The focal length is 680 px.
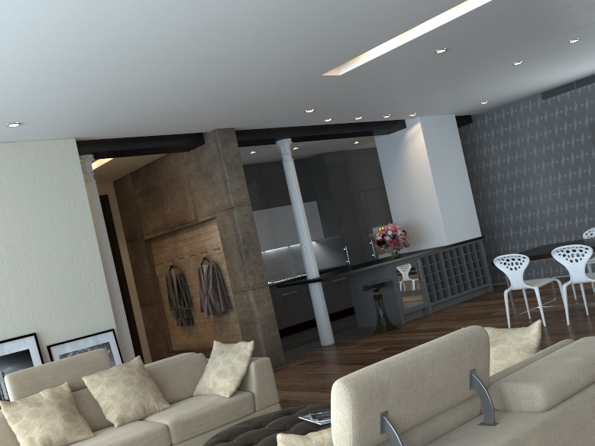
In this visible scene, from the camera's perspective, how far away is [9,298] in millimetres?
6279

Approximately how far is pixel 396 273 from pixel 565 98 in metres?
3.98

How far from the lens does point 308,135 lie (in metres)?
9.51

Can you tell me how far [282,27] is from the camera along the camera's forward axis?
5.03 metres

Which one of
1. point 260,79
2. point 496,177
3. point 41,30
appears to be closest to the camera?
point 41,30

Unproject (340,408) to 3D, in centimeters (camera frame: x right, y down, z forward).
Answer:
(14, 59, 214)

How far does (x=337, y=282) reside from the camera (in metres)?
12.1

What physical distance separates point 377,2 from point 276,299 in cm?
686

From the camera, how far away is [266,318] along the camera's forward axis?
814 cm

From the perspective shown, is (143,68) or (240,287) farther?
(240,287)

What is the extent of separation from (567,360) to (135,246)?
8.14 m

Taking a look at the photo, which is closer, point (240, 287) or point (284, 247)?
point (240, 287)

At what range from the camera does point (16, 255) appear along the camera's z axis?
639 cm

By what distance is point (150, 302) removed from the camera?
10.0 m

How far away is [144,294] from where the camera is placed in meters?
10.1

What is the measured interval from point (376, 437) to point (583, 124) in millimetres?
9671

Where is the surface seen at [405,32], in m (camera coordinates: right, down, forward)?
(0.98, -1.72, 6.22)

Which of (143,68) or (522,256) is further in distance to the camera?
(522,256)

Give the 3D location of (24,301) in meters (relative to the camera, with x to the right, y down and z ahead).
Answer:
(-2.60, 0.75, 6.36)

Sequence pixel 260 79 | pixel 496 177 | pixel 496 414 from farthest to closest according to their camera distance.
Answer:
1. pixel 496 177
2. pixel 260 79
3. pixel 496 414

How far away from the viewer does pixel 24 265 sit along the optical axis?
21.1 ft

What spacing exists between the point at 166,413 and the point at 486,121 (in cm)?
870

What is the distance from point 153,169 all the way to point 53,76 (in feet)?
14.6
